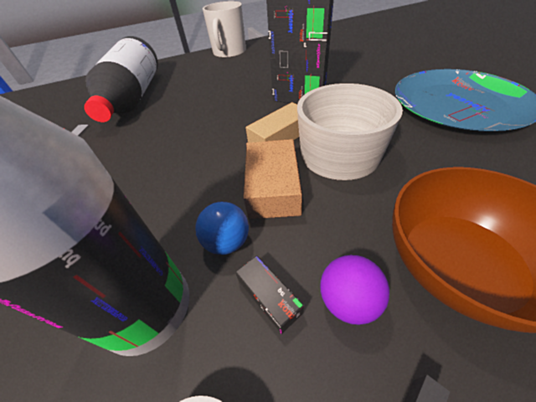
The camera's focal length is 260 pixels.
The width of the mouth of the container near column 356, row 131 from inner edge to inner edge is 3.5 inches.
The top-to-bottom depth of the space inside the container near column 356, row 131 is 2.2 inches.
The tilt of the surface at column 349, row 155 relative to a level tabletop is 85°.
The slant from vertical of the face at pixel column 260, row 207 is 0°.
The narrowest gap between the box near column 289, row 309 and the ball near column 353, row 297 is 0.5 inches.
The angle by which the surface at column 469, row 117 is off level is 0°.
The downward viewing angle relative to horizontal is 48°.
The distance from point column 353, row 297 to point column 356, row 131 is 8.7 inches.
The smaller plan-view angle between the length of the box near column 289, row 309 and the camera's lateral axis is 50°.
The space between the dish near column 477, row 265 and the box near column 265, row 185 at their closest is 2.8 inches.
